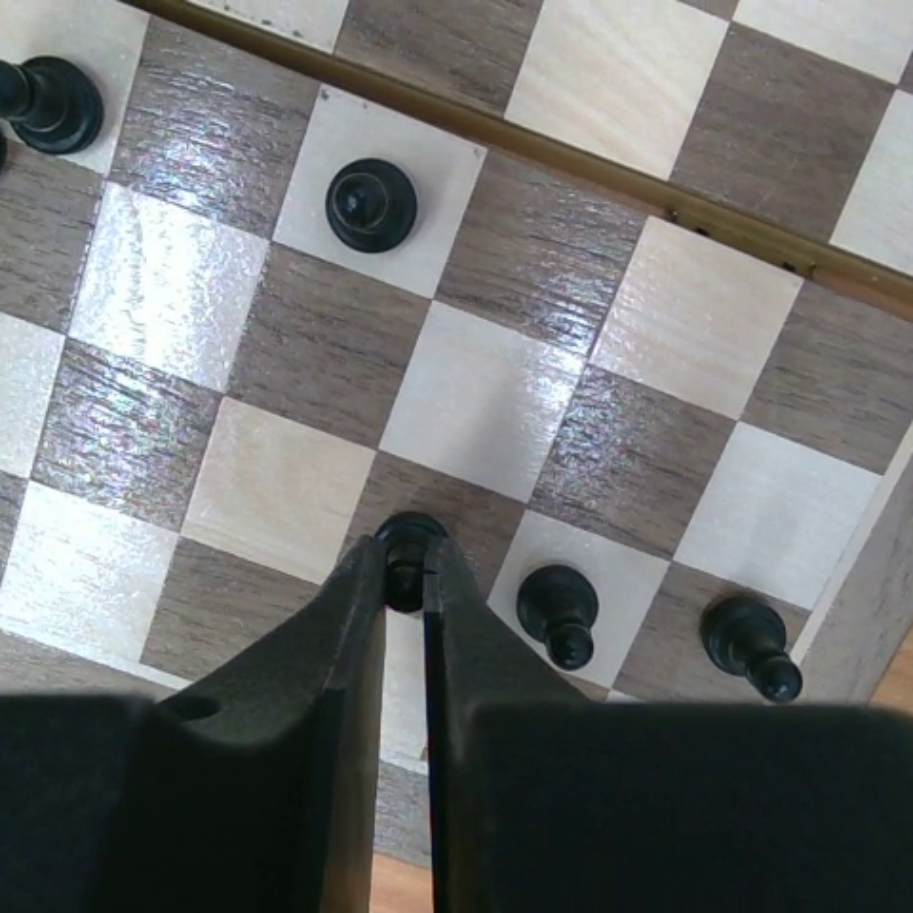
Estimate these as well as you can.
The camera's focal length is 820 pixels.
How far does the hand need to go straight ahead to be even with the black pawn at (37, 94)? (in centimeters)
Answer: 4.7 cm
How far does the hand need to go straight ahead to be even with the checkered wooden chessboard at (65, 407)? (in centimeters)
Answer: 2.4 cm
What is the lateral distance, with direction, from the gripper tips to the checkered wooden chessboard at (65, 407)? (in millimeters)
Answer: left: 65 mm
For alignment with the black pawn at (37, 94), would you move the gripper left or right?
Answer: left
